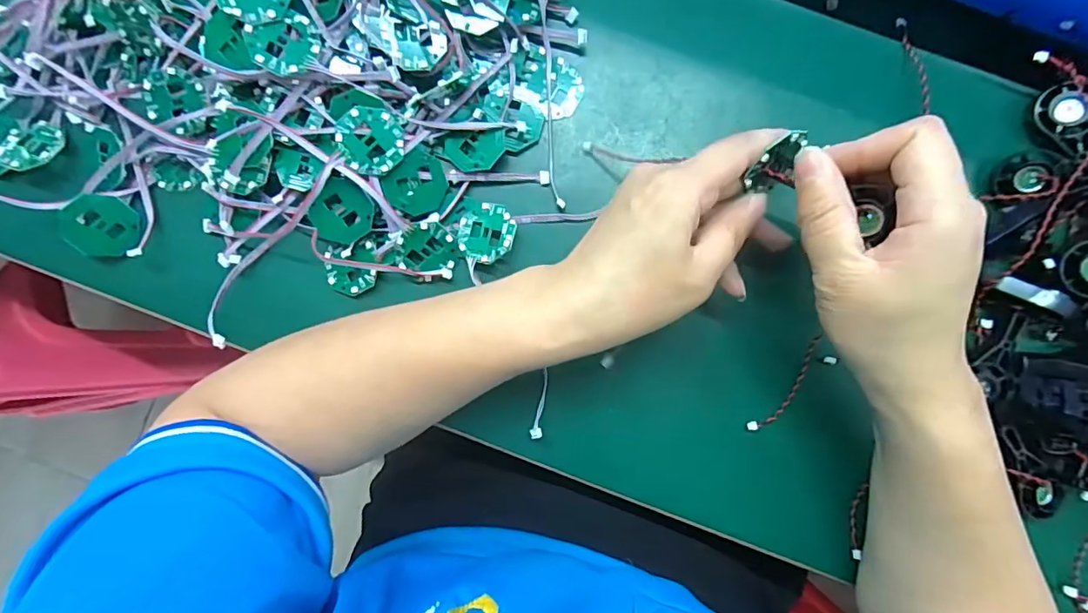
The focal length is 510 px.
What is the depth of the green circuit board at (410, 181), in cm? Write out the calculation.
Opposite edges: (392, 206), (440, 160)
Actual size ~ 3.8 cm
Apparent size = sqrt((440 - 392)**2 + (206 - 160)**2) = 66 px
Distance = focal length * actual size / apparent size = 510 * 3.8 / 66 = 29.4 cm
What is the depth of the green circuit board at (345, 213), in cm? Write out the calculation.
Opposite edges: (357, 185), (321, 238)
Actual size ~ 3.6 cm
Apparent size = sqrt((357 - 321)**2 + (238 - 185)**2) = 64 px
Distance = focal length * actual size / apparent size = 510 * 3.6 / 64 = 28.7 cm
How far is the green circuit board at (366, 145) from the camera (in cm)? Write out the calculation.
Opposite edges: (370, 107), (370, 176)
Actual size ~ 3.7 cm
Apparent size = 176 - 107 = 69 px
Distance = focal length * actual size / apparent size = 510 * 3.7 / 69 = 27.3 cm
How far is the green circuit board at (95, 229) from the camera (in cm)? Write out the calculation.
Opposite edges: (58, 225), (143, 225)
Actual size ~ 4.9 cm
Apparent size = 143 - 58 = 85 px
Distance = focal length * actual size / apparent size = 510 * 4.9 / 85 = 29.4 cm
